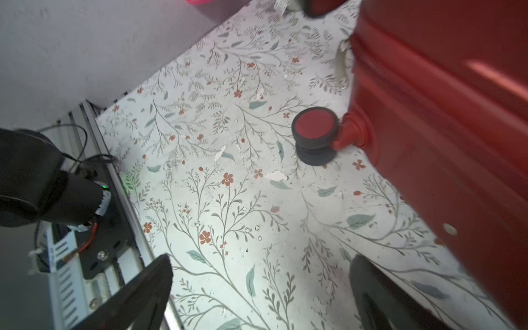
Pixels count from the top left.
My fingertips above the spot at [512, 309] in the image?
Yes.

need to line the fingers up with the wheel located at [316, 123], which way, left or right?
Right, as far as I can tell.

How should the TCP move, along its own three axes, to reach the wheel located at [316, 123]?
Go 65 mm to the right, 27 mm up and 161 mm forward.

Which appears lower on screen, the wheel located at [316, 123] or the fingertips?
The fingertips are lower in the picture.

